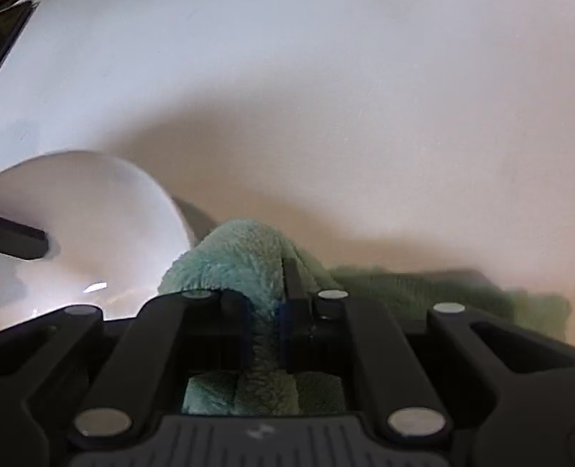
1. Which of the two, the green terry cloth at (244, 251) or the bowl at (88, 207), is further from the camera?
The bowl.
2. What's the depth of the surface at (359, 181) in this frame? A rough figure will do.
~253 mm.
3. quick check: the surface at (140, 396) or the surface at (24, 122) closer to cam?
The surface at (140, 396).
